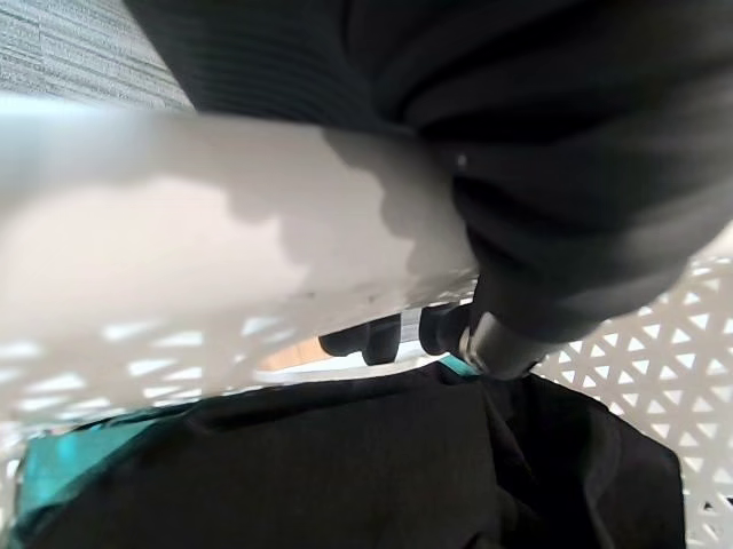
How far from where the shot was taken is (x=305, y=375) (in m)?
0.117

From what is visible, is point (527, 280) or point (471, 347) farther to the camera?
point (471, 347)

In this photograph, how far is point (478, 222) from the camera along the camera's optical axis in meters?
0.064

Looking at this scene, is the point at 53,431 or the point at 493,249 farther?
the point at 53,431

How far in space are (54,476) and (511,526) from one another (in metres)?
0.148

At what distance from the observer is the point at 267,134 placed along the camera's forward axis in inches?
2.21

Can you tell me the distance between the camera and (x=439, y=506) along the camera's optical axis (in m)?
0.120

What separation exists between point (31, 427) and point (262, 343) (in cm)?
6.3

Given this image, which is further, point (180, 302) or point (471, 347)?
point (471, 347)

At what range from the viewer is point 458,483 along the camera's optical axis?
0.124 meters

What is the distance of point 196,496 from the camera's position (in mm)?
107

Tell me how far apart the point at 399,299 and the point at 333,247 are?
1.01 inches

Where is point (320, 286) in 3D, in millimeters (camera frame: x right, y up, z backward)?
(-10, 2, -68)

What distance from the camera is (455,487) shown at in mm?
123

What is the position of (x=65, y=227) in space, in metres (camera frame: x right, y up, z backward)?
(-0.042, 0.010, -0.049)

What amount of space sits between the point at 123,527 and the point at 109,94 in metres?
0.853

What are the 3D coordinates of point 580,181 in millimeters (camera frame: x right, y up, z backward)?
(28, 16, -49)

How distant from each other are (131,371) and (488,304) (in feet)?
0.262

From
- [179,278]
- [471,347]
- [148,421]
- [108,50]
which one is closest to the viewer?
[179,278]

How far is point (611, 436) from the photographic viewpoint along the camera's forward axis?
14.8cm

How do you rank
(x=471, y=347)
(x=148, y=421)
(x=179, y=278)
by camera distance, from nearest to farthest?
(x=179, y=278), (x=471, y=347), (x=148, y=421)

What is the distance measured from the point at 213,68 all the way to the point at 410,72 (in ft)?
0.114

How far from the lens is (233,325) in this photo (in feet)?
0.237
